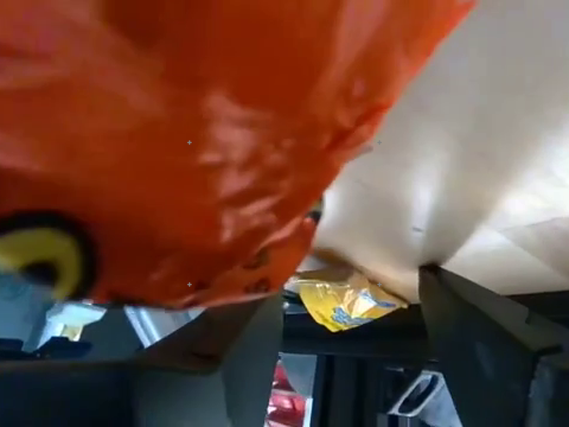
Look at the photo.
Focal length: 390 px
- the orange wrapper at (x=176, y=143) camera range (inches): 1.6
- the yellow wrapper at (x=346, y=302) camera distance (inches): 4.5
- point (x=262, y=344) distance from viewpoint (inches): 3.1
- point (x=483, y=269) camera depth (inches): 3.8
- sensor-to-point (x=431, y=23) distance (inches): 1.5
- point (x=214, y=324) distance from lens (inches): 2.8
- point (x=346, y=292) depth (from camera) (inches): 4.3
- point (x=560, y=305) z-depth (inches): 4.0
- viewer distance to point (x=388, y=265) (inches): 4.2
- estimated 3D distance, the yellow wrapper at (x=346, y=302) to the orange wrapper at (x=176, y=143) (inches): 3.3
